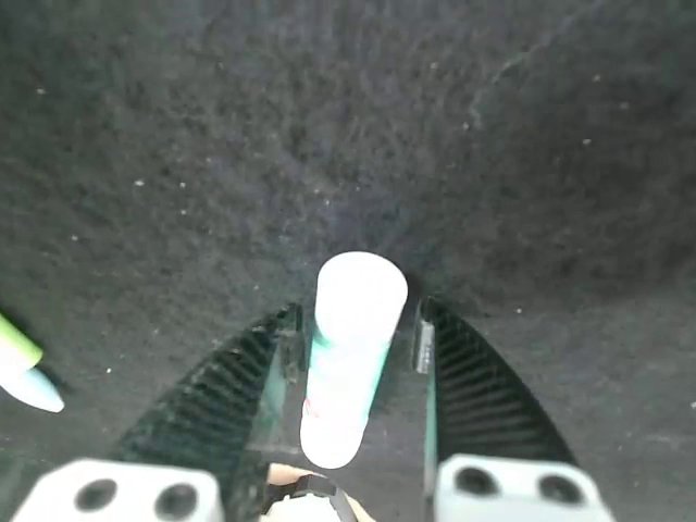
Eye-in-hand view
Query: In terms of depth, which comes first from the camera: the surface at [447, 287] or the surface at [313, 496]?
Result: Going with the surface at [447, 287].
Query: Distance of the surface at [323, 34] from the lens? No need to be exact.
Result: 8 centimetres or so.
Query: what is distance between the surface at [447, 287] and the surface at [323, 34]
No need to be exact.
Result: That's roughly 6 centimetres.
Query: If you measured straight from the surface at [262, 62] to the surface at [384, 156] with a ruler, what would you get? No need to be exact.
Result: roughly 3 centimetres
Query: The surface at [411, 333] and the surface at [384, 156]: which is further from the camera?
Result: The surface at [411, 333].
Query: Where along the depth axis is the surface at [262, 62], counting from the camera? No need to be exact.
Result: The surface at [262, 62] sits about 9 centimetres away.
Query: Quick one: depth of the surface at [468, 314]? No need to be exact.
Result: It's 12 centimetres away.
Query: What's the distance between the surface at [411, 333] and the surface at [468, 314]? No need to be exact.
Result: Straight line: 2 centimetres.
